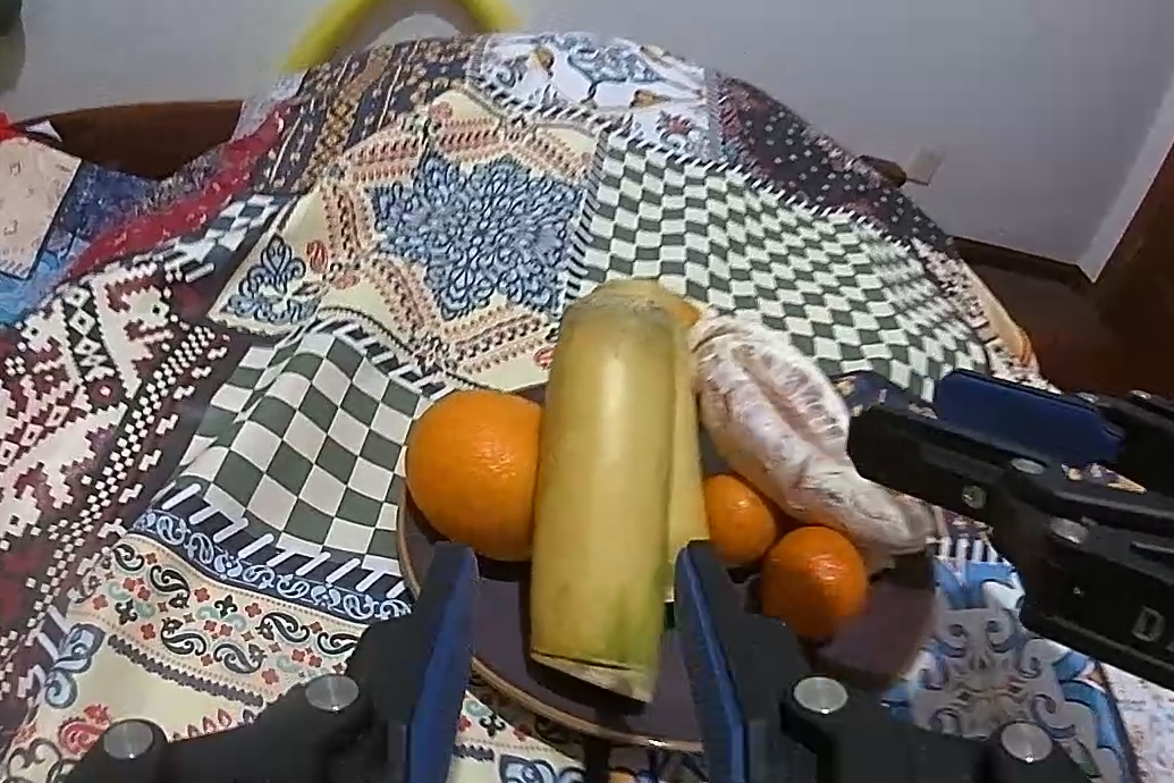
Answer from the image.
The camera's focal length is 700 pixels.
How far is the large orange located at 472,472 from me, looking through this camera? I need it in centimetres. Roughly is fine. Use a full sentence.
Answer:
The large orange located at 472,472 sits 21 centimetres from the camera.
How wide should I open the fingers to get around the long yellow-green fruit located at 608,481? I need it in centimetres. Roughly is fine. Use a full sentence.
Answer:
To grasp the long yellow-green fruit located at 608,481, the gripper must open about 4 centimetres.
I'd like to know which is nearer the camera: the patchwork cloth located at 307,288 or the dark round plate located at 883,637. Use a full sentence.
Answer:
From the camera's viewpoint, the closer of the patchwork cloth located at 307,288 and the dark round plate located at 883,637 is the dark round plate.
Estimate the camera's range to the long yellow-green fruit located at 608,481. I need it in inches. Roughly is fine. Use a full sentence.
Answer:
The range from the camera to the long yellow-green fruit located at 608,481 is 7 inches.
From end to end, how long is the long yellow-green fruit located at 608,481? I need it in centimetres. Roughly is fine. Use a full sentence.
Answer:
Physically, the long yellow-green fruit located at 608,481 is about 11 centimetres in length.
